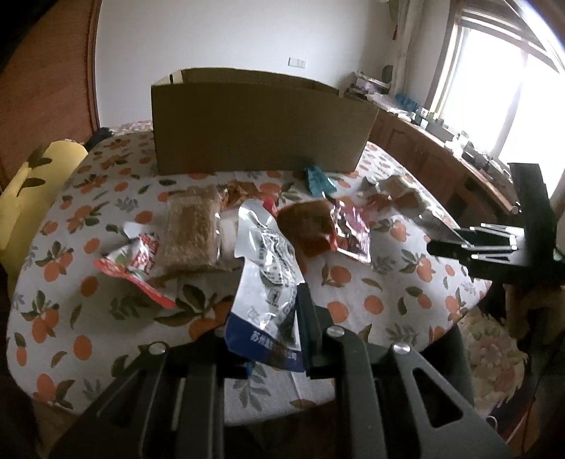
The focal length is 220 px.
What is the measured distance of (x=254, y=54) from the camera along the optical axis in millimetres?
1424

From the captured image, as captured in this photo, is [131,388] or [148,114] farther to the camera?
[148,114]

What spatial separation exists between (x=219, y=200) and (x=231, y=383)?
154 mm

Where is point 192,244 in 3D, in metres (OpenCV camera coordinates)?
(-0.068, 0.008, 0.159)

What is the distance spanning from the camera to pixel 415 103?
1.420 metres

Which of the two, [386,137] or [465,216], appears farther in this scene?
[386,137]

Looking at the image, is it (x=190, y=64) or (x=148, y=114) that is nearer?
(x=190, y=64)

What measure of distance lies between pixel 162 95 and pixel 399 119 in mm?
1748

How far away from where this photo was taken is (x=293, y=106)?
0.755 feet

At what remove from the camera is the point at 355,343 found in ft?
0.226

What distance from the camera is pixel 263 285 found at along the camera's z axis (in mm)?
90

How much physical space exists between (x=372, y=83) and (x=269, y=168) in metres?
2.100

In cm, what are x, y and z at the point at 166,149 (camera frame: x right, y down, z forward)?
(-14.0, -10.4, 22.7)

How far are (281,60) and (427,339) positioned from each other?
218.2 cm

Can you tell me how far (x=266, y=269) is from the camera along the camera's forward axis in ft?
0.322

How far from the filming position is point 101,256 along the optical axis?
0.153m

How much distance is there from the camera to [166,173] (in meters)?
0.251

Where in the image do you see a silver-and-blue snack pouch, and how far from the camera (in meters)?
[266, 279], 0.094 meters
